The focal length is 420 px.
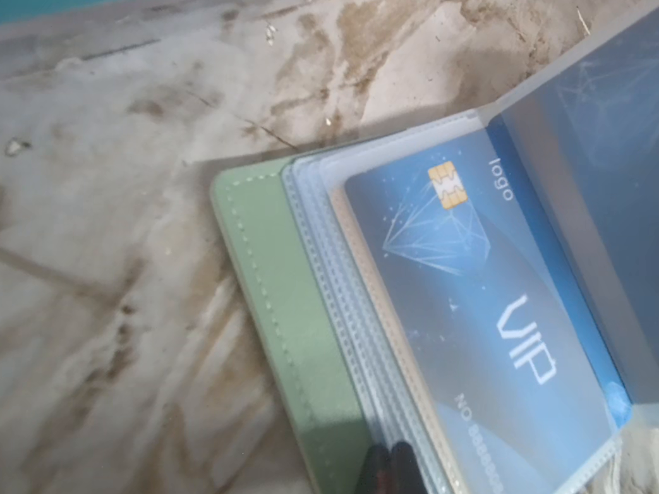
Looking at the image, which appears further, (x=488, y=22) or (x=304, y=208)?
(x=488, y=22)

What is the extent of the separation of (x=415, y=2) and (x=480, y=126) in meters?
0.053

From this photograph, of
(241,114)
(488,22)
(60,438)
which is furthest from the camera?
(488,22)

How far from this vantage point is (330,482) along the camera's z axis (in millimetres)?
94

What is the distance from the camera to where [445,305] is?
0.102 meters

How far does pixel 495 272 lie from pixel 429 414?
0.038m

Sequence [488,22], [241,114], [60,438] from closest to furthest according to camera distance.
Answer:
[60,438]
[241,114]
[488,22]

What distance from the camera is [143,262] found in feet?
0.319

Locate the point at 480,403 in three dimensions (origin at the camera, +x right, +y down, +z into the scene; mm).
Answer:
(36, 35, 99)

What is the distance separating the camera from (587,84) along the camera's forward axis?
0.101 meters

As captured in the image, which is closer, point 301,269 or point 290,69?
point 301,269

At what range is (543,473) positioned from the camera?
99 mm

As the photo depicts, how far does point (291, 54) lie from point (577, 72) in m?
0.077

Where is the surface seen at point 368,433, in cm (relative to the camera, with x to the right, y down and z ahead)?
(0.9, 3.8, 9.6)

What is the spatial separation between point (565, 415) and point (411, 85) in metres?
0.099

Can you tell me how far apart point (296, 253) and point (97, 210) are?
1.64 inches

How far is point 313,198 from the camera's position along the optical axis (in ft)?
0.329

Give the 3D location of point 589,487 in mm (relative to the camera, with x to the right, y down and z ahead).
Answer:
(77, 66, 119)

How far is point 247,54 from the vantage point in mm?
116

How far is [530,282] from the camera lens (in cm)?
11.0

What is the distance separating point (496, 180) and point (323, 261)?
5.5 centimetres

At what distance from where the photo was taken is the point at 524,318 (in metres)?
0.107
